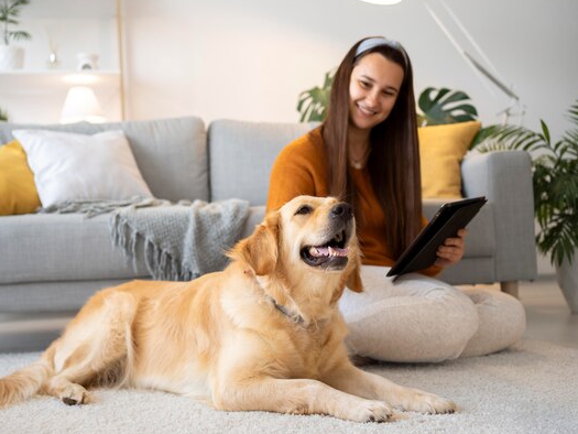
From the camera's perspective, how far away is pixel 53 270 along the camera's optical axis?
2.60 m

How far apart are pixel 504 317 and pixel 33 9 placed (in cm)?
380

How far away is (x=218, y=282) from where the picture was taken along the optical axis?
1780mm

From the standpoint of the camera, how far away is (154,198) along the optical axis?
127 inches

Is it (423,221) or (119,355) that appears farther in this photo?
(423,221)

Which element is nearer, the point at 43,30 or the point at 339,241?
the point at 339,241

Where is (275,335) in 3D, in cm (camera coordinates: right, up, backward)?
(-3, -28, -161)

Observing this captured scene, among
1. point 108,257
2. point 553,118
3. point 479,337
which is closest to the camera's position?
point 479,337

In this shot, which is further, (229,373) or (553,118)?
(553,118)

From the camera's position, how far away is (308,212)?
5.38 ft

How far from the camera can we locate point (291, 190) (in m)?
2.07

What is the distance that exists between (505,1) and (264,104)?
200 centimetres

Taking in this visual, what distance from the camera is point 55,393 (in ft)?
5.83

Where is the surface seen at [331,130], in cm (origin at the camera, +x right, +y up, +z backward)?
(14, 28, -225)

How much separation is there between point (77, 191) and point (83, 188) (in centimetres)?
4

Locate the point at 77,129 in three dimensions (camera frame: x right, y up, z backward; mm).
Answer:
(-1102, 456, -3580)

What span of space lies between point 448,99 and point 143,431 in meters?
3.25

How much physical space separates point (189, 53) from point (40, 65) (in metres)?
1.04

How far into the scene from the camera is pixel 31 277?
2.59m

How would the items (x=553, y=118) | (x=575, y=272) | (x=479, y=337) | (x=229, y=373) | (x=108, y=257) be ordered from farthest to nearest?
(x=553, y=118) > (x=575, y=272) > (x=108, y=257) > (x=479, y=337) > (x=229, y=373)

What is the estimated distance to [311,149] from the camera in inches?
86.9

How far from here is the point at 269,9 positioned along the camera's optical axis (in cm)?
501

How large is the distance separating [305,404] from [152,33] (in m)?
3.94
